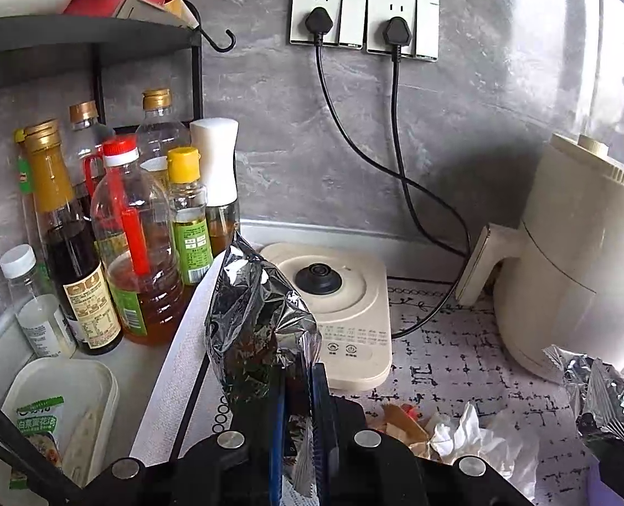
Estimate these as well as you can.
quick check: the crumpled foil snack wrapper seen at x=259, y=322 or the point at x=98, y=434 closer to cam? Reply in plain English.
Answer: The crumpled foil snack wrapper seen at x=259, y=322, by the look of it.
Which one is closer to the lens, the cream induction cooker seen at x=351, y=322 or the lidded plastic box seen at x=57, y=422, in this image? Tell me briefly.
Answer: The lidded plastic box, it seems.
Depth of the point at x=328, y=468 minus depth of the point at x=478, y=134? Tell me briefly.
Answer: Approximately -13.1 inches.
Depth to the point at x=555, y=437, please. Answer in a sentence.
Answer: I'd say 10.0 inches.
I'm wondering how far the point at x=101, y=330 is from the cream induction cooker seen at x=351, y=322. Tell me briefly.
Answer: ~10.6 inches
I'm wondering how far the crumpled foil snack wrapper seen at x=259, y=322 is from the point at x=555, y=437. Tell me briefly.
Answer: 13.8 inches or so.
